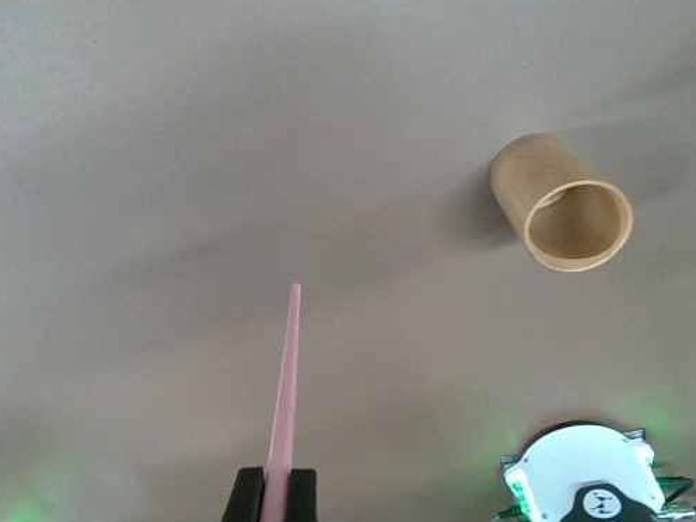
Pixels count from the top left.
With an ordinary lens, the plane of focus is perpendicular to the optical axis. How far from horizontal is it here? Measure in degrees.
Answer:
28
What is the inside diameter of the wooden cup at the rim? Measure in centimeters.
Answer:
7.4
